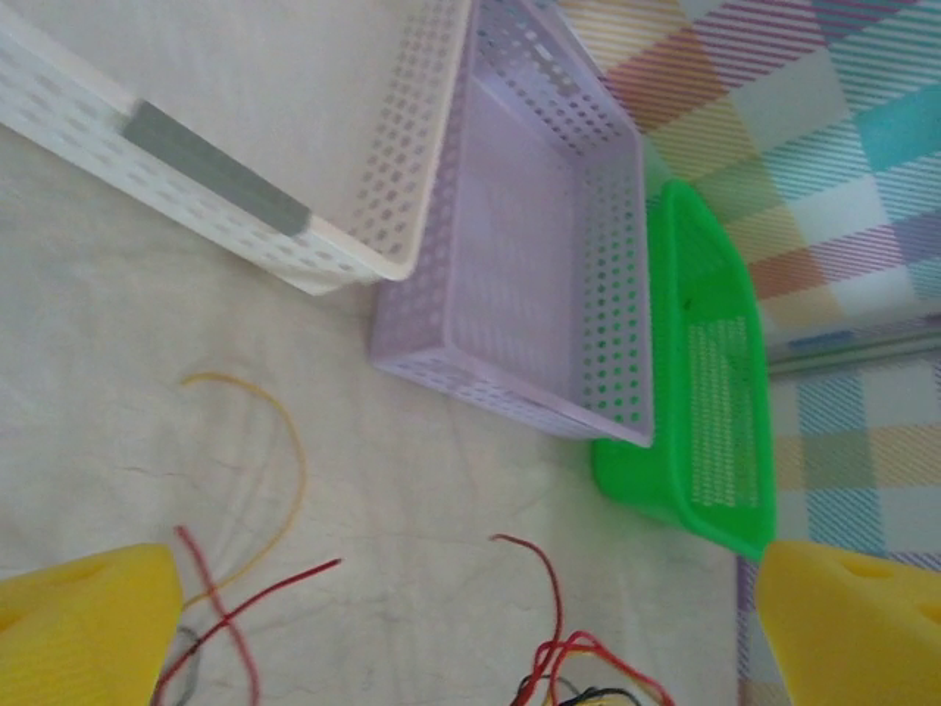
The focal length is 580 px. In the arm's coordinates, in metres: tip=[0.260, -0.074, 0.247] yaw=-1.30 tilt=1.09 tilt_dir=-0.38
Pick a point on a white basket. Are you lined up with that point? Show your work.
White basket: at (325, 94)
Where the gripper would land, going straight down: (41, 562)
Gap right in the image ≈ 0.103 m
Gap up in the image ≈ 0.300 m
Image right, in the arm's axes = (cos(yaw), sin(yaw)) = (cos(-1.30), sin(-1.30)) = (0.267, -0.964)
Image up, in the arm's axes = (-sin(yaw), cos(yaw)) = (0.964, 0.267)
Move = gap right · image right + gap up · image up = 0.103 · (0.267, -0.964) + 0.300 · (0.964, 0.267) = (0.317, -0.019) m
Goal = tip + move = (0.260, -0.074) + (0.317, -0.019) = (0.577, -0.093) m
Distance to move = √(0.317² + (-0.019)²) = 0.318 m
Lined up (within 0.02 m)? 0.318 ≥ 0.02, so no
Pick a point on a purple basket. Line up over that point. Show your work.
Purple basket: at (521, 316)
Where the gripper would land, going straight down: (41, 562)
Gap right in the image ≈ 0.321 m
Gap up in the image ≈ 0.202 m
Image right, in the arm's axes = (cos(yaw), sin(yaw)) = (cos(-1.30), sin(-1.30)) = (0.267, -0.964)
Image up, in the arm's axes = (-sin(yaw), cos(yaw)) = (0.964, 0.267)
Move = gap right · image right + gap up · image up = 0.321 · (0.267, -0.964) + 0.202 · (0.964, 0.267) = (0.280, -0.256) m
Goal = tip + move = (0.260, -0.074) + (0.280, -0.256) = (0.540, -0.330) m
Distance to move = √(0.280² + (-0.256)²) = 0.379 m
Lined up before moving (within 0.02 m)? 0.379 ≥ 0.02, so no
